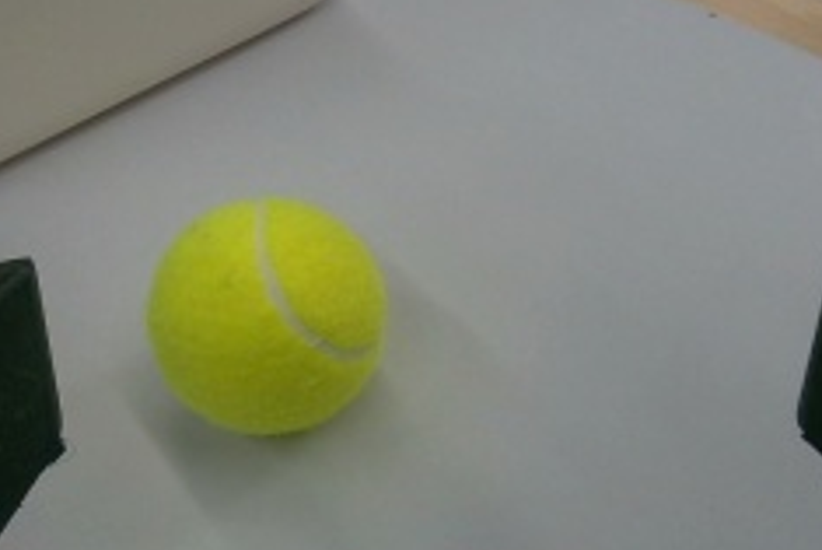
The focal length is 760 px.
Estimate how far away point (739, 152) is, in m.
0.305
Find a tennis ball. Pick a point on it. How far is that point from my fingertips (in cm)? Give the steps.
Where the fingertips would meet: at (432, 355), depth ≈ 11.2 cm
Tennis ball: at (267, 285), depth ≈ 18.6 cm
Forward = object depth - fingertip depth = 18.6 - 11.2 = 7.4 cm
Right of the fingertips ≈ -3.4 cm
Down from the fingertips ≈ -1.2 cm
Distance = √(forward² + right² + down²) = √(7.4² + (-3.4)² + (-1.2)²) = 8.2 cm
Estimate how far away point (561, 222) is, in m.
0.282
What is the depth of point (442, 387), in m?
0.236
